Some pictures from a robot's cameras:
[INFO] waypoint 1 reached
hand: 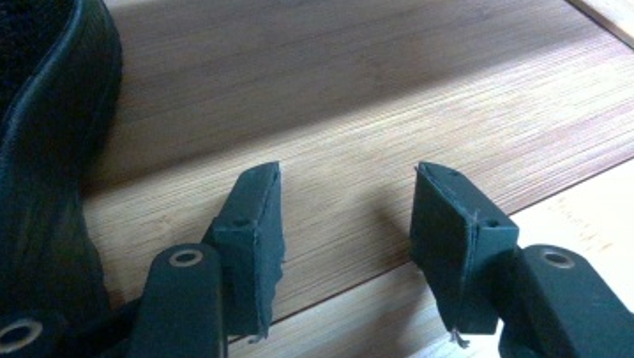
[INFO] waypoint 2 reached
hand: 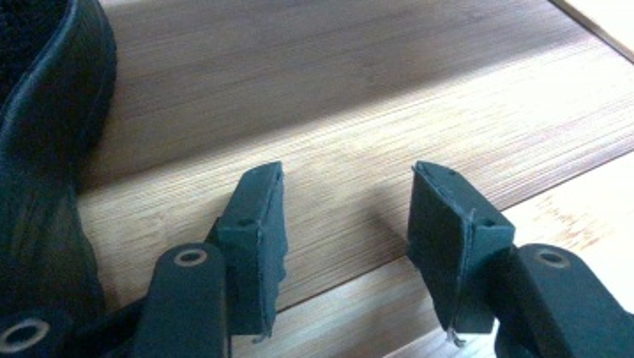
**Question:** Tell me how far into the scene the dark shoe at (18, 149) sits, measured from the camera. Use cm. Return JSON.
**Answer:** {"answer_cm": 8.5}

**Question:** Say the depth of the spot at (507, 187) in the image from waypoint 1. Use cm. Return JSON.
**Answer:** {"answer_cm": 12.6}

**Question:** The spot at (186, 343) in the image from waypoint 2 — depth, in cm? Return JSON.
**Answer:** {"answer_cm": 5.0}

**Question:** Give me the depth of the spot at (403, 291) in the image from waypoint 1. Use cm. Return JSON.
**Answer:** {"answer_cm": 10.6}

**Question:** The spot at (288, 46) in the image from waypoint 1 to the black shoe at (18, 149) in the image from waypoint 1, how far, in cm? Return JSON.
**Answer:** {"answer_cm": 10.7}

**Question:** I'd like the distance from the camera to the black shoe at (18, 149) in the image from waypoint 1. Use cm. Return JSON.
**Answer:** {"answer_cm": 7.7}

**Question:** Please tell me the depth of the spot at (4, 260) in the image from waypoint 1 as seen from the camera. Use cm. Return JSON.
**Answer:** {"answer_cm": 6.7}

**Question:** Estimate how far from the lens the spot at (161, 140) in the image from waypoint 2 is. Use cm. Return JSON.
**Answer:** {"answer_cm": 13.2}

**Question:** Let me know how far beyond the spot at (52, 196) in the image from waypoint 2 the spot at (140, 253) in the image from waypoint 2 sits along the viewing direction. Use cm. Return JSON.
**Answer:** {"answer_cm": 2.6}

